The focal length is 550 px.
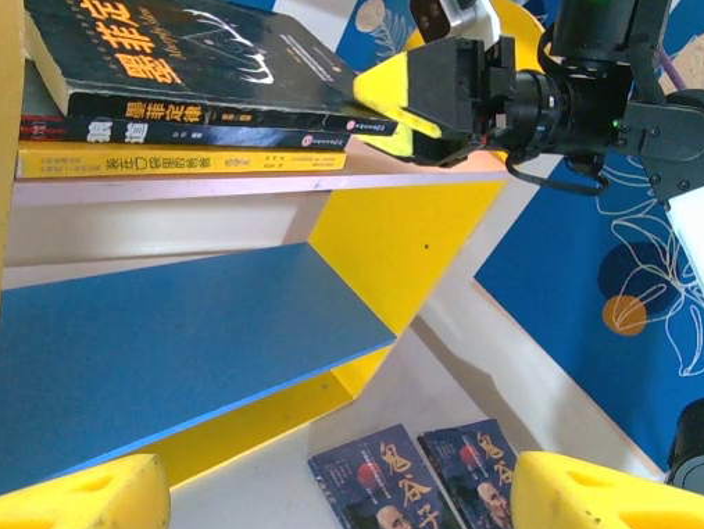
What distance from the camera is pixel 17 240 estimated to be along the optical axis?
0.690 m

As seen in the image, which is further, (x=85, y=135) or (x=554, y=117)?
(x=554, y=117)

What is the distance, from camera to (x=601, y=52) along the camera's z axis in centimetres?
37.1

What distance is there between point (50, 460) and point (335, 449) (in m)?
0.368

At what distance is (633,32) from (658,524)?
1.236 ft

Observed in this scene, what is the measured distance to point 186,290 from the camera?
608 mm

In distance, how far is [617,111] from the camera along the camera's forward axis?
38.9 cm

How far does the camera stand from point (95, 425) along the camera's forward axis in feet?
1.438

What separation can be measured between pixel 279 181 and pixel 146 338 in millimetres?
279

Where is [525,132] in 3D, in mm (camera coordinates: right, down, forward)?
(119, -91, 381)

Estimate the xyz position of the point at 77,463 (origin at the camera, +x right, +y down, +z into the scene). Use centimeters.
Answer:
(-21.3, 15.4, 41.0)

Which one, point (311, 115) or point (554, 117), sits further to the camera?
point (554, 117)

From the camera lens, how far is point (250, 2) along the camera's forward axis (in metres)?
0.667

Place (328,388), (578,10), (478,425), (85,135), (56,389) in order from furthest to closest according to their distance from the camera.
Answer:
(478,425), (328,388), (56,389), (578,10), (85,135)

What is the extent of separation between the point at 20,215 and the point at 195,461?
1.247ft

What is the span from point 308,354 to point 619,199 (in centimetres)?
51.8

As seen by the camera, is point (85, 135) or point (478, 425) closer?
point (85, 135)

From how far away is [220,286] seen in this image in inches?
25.10

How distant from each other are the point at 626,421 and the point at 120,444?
0.715m

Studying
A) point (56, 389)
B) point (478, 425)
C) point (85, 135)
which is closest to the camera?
point (85, 135)

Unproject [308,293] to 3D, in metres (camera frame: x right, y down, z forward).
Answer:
(-0.056, 0.038, 0.706)

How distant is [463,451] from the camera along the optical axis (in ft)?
2.605

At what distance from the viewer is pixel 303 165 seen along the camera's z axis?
0.347 metres
